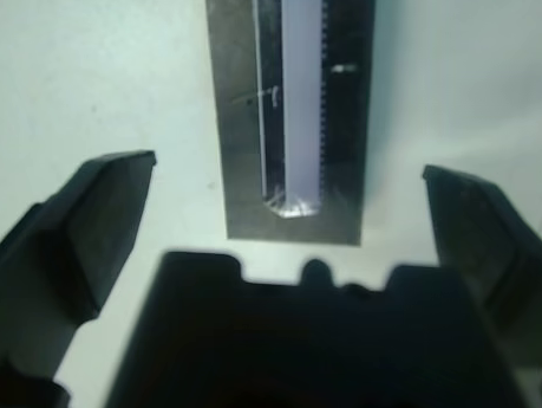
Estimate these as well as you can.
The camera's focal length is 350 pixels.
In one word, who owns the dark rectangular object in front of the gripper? Unknown
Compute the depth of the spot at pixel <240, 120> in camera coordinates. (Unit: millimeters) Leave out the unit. 123
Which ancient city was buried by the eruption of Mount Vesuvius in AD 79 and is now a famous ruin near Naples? Pompeii
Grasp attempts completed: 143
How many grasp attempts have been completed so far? 143 grasp attempts
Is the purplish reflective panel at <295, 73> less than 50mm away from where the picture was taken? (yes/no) no
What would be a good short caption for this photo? Gripper facing a dark rectangular object
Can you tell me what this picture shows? A black gripper is positioned over a pale surface, facing a dark rectangular object with a shiny, purplish strip running along it.
